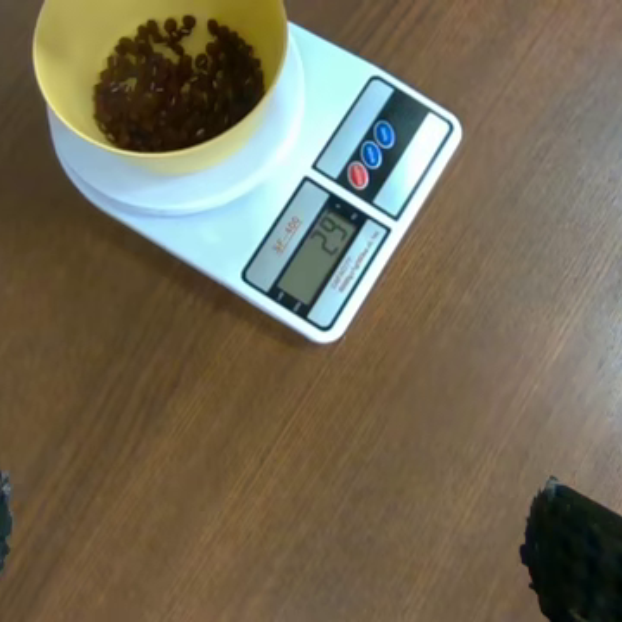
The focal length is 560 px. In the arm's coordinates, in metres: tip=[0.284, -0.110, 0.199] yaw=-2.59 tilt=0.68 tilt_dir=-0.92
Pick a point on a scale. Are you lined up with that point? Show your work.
Scale: at (285, 222)
Going straight down, the gripper lands at: (304, 460)
Error right in the image ≈ -0.010 m
Error up in the image ≈ 0.126 m
Image right, in the arm's axes = (cos(yaw), sin(yaw)) = (cos(-2.59), sin(-2.59)) = (-0.852, -0.524)
Image up, in the arm's axes = (-sin(yaw), cos(yaw)) = (0.524, -0.852)
Move = error right × image right + error up × image up = -0.010 × (-0.852, -0.524) + 0.126 × (0.524, -0.852) = (0.075, -0.102) m
Target = tip + move = (0.284, -0.110) + (0.075, -0.102) = (0.359, -0.212) m
Distance to move = √(0.075² + (-0.102)²) = 0.127 m
Lined up (within 0.02 m)? 0.127 ≥ 0.02, so no
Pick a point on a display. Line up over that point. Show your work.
Display: at (329, 241)
Going straight down, the gripper lands at: (304, 460)
Error right in the image ≈ 0.013 m
Error up in the image ≈ 0.116 m
Image right, in the arm's axes = (cos(yaw), sin(yaw)) = (cos(-2.59), sin(-2.59)) = (-0.852, -0.524)
Image up, in the arm's axes = (-sin(yaw), cos(yaw)) = (0.524, -0.852)
Move = error right × image right + error up × image up = 0.013 × (-0.852, -0.524) + 0.116 × (0.524, -0.852) = (0.050, -0.106) m
Target = tip + move = (0.284, -0.110) + (0.050, -0.106) = (0.334, -0.216) m
Distance to move = √(0.050² + (-0.106)²) = 0.117 m
Lined up before moving (within 0.02 m)? 0.117 ≥ 0.02, so no
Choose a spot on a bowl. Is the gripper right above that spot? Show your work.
Bowl: at (82, 26)
Going straight down, the gripper lands at: (304, 460)
Error right in the image ≈ -0.111 m
Error up in the image ≈ 0.214 m
Image right, in the arm's axes = (cos(yaw), sin(yaw)) = (cos(-2.59), sin(-2.59)) = (-0.852, -0.524)
Image up, in the arm's axes = (-sin(yaw), cos(yaw)) = (0.524, -0.852)
Move = error right × image right + error up × image up = -0.111 × (-0.852, -0.524) + 0.214 × (0.524, -0.852) = (0.207, -0.124) m
Target = tip + move = (0.284, -0.110) + (0.207, -0.124) = (0.491, -0.234) m
Distance to move = √(0.207² + (-0.124)²) = 0.241 m
Lined up (within 0.02 m)? 0.241 ≥ 0.02, so no
